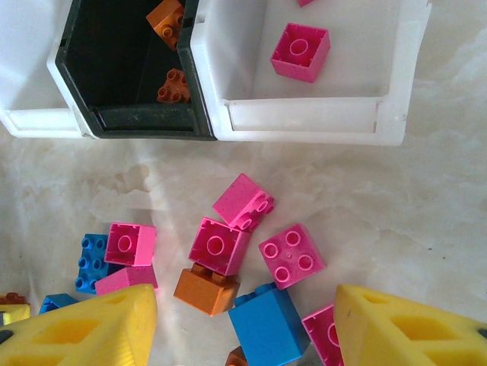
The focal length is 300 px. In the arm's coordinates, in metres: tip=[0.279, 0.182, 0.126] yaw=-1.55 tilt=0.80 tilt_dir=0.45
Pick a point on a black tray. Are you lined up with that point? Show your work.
Black tray: at (130, 123)
Where the gripper would land if lowered vertically: (314, 281)
Gap right in the image ~ -0.131 m
Gap up in the image ~ 0.122 m
Image right, in the arm's axes = (cos(yaw), sin(yaw)) = (cos(-1.55), sin(-1.55)) = (0.021, -1.000)
Image up, in the arm's axes = (-sin(yaw), cos(yaw)) = (1.000, 0.021)
Move = gap right * image right + gap up * image up = -0.131 * (0.021, -1.000) + 0.122 * (1.000, 0.021) = (0.119, 0.134) m
Goal = tip + move = (0.279, 0.182) + (0.119, 0.134) = (0.398, 0.316) m
Length of the move = sqrt(0.119**2 + 0.134**2) = 0.179 m
Lined up (within 0.02 m)? 0.179 >= 0.02, so no
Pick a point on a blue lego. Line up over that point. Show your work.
Blue lego: at (270, 324)
Where the gripper would land if lowered vertically: (314, 281)
Gap right in the image ~ -0.020 m
Gap up in the image ~ -0.023 m
Image right, in the arm's axes = (cos(yaw), sin(yaw)) = (cos(-1.55), sin(-1.55)) = (0.021, -1.000)
Image up, in the arm's axes = (-sin(yaw), cos(yaw)) = (1.000, 0.021)
Move = gap right * image right + gap up * image up = -0.020 * (0.021, -1.000) + (-0.023) * (1.000, 0.021) = (-0.023, 0.020) m
Goal = tip + move = (0.279, 0.182) + (-0.023, 0.020) = (0.256, 0.202) m
Length of the move = sqrt((-0.023)**2 + 0.020**2) = 0.030 m
Lined up already (within 0.02 m)? 0.030 >= 0.02, so no
